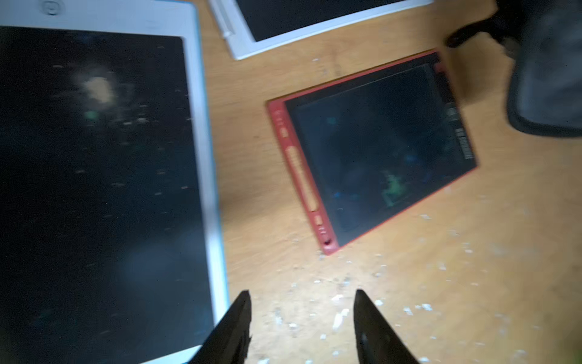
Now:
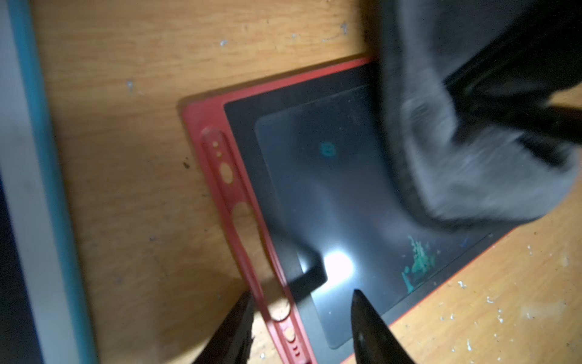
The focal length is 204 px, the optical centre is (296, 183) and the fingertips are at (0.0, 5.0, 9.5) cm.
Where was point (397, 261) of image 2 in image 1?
[378, 185]
